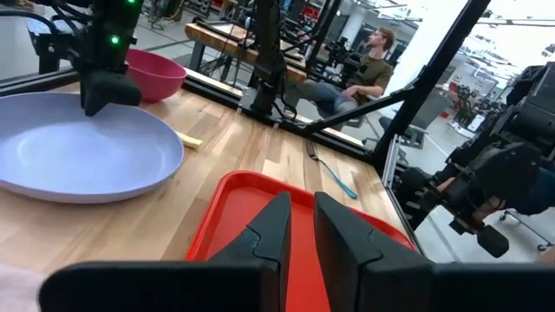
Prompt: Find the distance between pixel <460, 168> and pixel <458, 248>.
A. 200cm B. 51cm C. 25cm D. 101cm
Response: A. 200cm

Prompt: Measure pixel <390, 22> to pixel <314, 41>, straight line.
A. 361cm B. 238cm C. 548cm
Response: B. 238cm

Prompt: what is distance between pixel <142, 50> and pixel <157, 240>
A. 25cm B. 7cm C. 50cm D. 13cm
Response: C. 50cm

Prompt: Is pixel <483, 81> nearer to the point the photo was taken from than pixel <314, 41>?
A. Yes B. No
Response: B. No

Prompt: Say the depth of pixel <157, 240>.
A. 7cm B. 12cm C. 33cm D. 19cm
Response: C. 33cm

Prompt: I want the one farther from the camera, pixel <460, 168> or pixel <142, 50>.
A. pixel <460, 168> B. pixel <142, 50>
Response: A. pixel <460, 168>

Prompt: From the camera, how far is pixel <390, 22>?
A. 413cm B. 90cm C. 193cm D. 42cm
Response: A. 413cm

